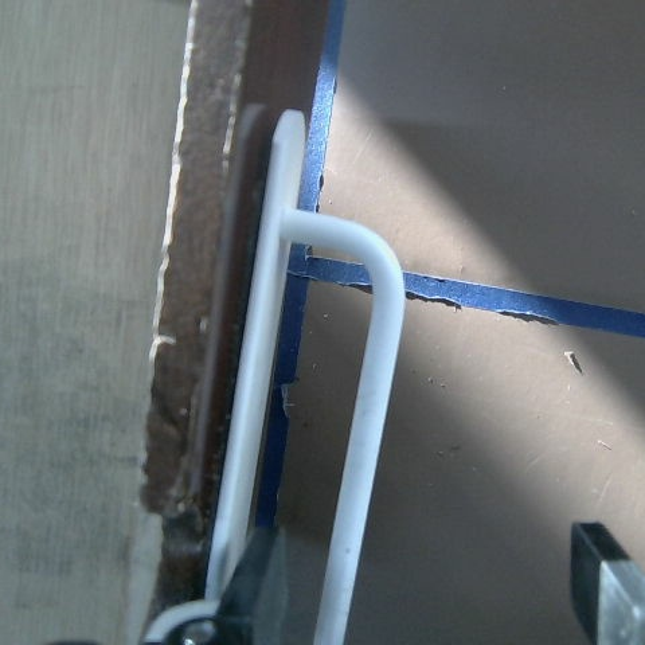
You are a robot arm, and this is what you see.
lateral correction for the white bar handle at column 363, row 445:
1.5 cm to the left
